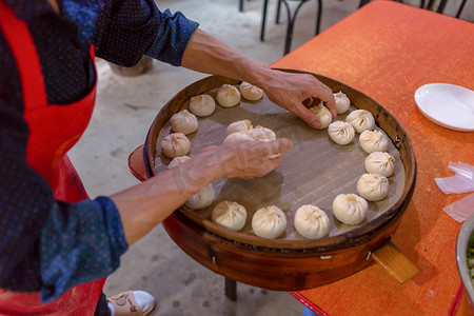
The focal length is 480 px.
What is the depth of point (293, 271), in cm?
100.4
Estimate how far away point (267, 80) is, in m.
1.319
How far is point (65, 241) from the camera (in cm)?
84.5
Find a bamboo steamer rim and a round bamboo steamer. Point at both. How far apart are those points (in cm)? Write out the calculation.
Bamboo steamer rim: at (284, 243), depth ≈ 95.8 cm
Round bamboo steamer: at (291, 249), depth ≈ 96.6 cm
Gap in the image plane ≈ 1.8 cm
Depth gap = 96.6 - 95.8 = 0.8 cm
Total distance = √(gap in the image plane² + depth gap²) = √(1.8² + 0.8²) = 2.0 cm
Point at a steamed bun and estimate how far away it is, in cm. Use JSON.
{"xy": [350, 209], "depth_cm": 105.2}
